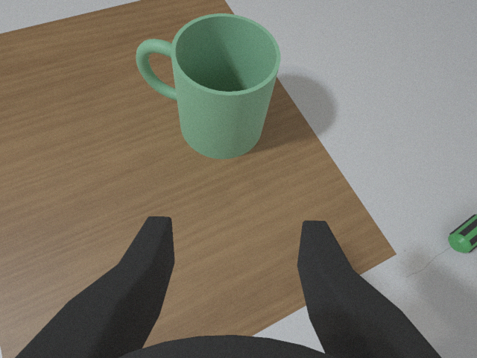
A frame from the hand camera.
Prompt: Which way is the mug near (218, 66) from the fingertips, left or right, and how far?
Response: left: 19 millimeters

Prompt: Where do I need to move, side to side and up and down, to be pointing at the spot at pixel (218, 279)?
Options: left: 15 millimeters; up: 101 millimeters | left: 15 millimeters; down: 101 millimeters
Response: left: 15 millimeters; down: 101 millimeters

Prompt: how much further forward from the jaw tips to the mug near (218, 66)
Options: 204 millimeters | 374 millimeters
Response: 204 millimeters

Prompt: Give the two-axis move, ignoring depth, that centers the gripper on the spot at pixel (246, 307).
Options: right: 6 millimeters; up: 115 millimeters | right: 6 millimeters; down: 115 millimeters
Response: right: 6 millimeters; down: 115 millimeters

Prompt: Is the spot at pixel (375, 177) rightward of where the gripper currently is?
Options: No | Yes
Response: Yes

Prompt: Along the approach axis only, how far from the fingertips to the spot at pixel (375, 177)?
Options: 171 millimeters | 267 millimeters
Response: 171 millimeters

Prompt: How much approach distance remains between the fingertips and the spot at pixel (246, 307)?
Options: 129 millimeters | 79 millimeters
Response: 79 millimeters

